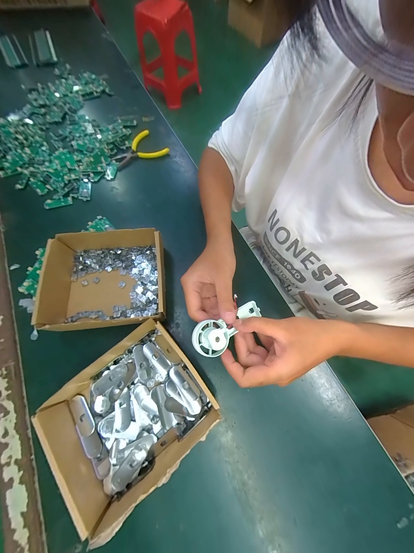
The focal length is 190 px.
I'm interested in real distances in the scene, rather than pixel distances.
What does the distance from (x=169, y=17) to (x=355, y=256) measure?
6.513 feet

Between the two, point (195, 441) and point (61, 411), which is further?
point (61, 411)

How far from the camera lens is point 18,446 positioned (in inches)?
9.53

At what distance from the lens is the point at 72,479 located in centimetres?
20.7

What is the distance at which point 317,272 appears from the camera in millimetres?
279

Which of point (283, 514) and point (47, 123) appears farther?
point (47, 123)

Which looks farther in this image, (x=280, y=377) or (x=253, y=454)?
(x=253, y=454)

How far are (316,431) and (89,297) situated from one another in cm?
38.3

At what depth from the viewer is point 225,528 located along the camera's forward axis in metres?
0.223

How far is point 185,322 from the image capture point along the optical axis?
0.310 metres

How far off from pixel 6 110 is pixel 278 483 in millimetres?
1056

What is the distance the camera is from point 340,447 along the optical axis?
251 millimetres

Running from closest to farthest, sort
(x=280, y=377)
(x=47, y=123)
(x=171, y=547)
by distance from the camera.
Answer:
(x=280, y=377) → (x=171, y=547) → (x=47, y=123)

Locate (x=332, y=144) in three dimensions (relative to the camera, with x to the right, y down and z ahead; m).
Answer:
(0.127, -0.134, 0.197)

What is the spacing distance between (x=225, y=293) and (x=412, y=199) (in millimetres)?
182

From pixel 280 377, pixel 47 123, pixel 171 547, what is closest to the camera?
pixel 280 377

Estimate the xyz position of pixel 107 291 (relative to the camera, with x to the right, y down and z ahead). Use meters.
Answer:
(-0.165, 0.025, 0.322)

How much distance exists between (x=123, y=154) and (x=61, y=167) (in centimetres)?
12.7

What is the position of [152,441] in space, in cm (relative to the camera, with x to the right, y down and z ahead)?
(-6.8, 20.7, 24.4)

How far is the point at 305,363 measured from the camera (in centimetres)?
19.9

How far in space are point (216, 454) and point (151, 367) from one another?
0.135 m

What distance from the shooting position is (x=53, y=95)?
0.489 metres

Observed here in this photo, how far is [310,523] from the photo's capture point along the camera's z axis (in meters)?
0.222
